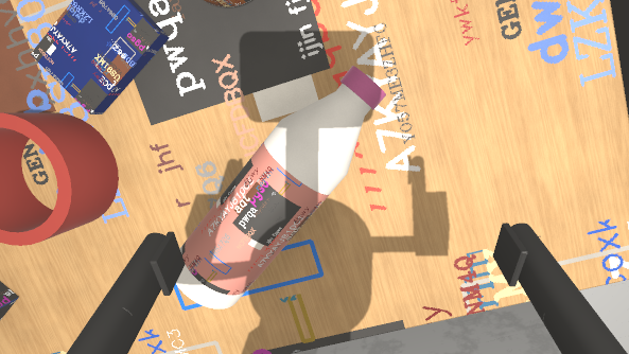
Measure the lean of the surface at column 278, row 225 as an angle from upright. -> 58 deg.
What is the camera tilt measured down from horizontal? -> 77 deg.
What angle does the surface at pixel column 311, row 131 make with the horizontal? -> 28 deg.
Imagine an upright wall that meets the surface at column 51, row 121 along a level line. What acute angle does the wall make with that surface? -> 0 deg.
